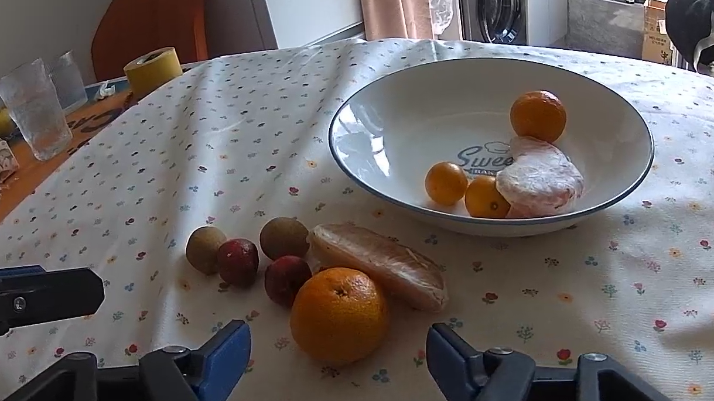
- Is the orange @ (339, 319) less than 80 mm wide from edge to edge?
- yes
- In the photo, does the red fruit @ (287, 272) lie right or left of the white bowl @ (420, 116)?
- left
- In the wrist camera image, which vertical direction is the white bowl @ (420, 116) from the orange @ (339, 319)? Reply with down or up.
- up
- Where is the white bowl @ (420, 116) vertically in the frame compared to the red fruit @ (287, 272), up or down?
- up
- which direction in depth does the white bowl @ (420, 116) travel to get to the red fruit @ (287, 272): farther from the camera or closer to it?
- closer
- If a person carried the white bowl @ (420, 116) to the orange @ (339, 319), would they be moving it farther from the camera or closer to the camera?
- closer
